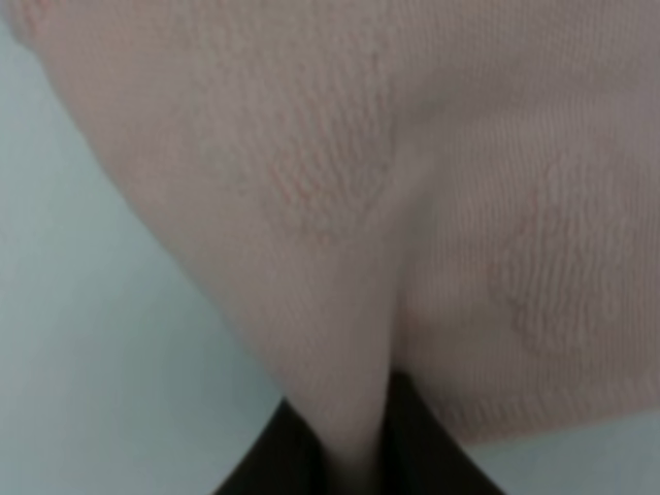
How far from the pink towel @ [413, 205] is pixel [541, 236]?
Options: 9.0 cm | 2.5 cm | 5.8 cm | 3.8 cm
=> 2.5 cm
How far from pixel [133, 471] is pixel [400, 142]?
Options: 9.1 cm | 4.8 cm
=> 9.1 cm
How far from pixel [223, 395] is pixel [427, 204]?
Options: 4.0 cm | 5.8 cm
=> 5.8 cm
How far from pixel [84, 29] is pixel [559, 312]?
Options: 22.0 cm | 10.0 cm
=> 10.0 cm
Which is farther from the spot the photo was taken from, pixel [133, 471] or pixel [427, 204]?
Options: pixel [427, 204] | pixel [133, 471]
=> pixel [133, 471]
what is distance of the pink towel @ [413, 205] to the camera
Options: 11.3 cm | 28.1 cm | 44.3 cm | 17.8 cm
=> 11.3 cm
